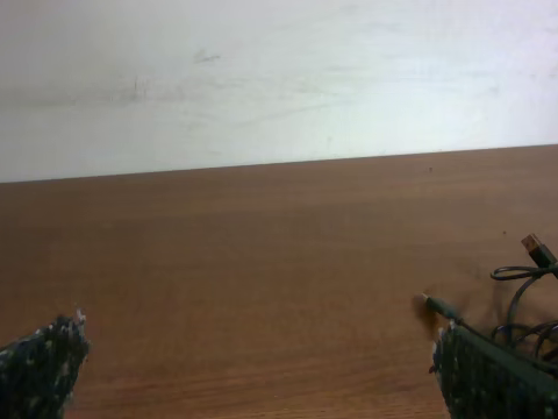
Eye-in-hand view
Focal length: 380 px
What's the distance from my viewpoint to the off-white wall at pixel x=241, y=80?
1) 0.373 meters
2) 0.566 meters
2
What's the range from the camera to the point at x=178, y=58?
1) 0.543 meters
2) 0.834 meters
1
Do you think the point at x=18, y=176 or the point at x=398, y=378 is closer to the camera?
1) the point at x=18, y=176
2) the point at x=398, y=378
2
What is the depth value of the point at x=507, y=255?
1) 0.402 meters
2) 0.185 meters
1
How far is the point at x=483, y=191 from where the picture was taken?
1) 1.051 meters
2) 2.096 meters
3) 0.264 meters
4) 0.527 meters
4
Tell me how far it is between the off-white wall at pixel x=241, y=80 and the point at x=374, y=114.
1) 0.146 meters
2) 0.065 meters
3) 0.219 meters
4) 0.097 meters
3
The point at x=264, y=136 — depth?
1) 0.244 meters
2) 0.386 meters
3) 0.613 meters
3
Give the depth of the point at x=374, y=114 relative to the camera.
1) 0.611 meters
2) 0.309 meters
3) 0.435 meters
1
